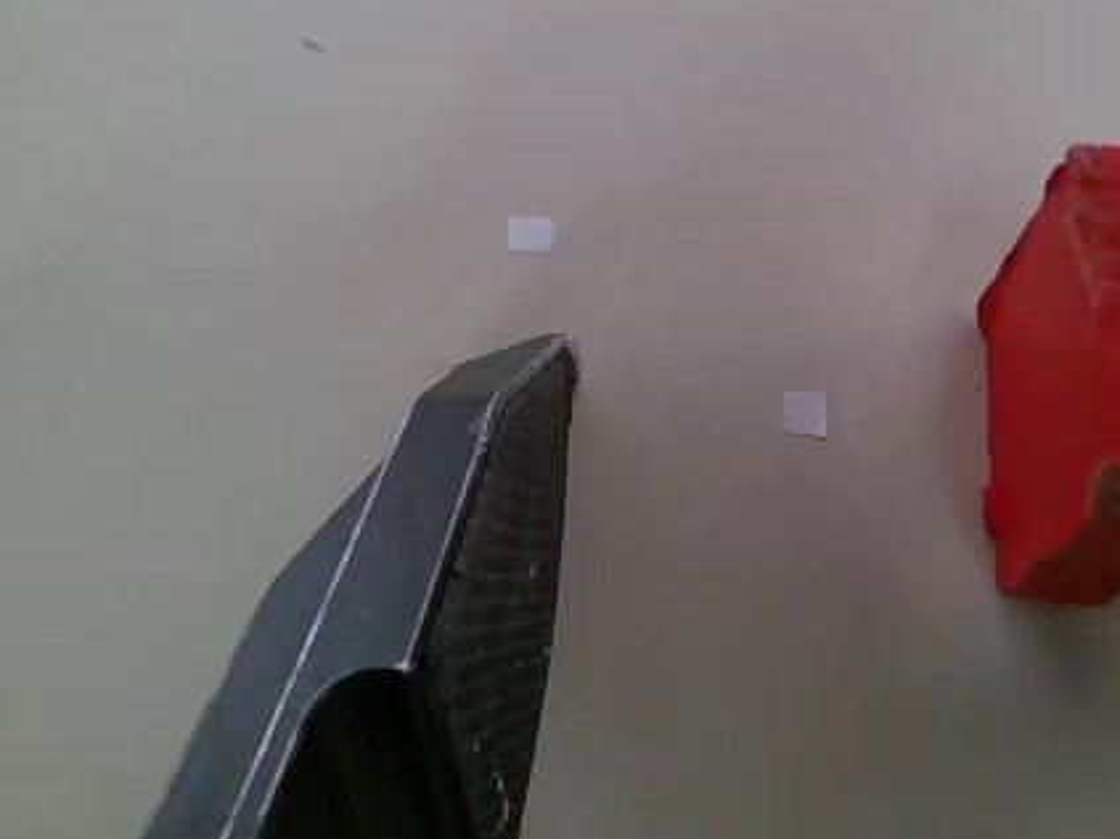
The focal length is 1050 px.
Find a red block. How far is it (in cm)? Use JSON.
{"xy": [1110, 363], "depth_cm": 7.5}
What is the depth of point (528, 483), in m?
0.082
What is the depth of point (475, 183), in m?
0.118
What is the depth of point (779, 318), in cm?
11.1
